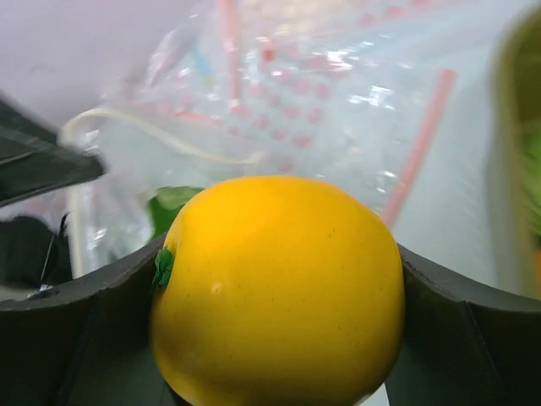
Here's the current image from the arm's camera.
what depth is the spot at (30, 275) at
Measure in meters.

0.402 m

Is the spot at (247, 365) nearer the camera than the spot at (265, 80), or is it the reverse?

The spot at (247, 365)

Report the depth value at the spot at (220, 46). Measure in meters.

0.599 m

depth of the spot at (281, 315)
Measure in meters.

0.094 m

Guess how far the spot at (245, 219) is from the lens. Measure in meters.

0.110 m

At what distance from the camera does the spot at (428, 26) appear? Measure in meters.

0.487 m

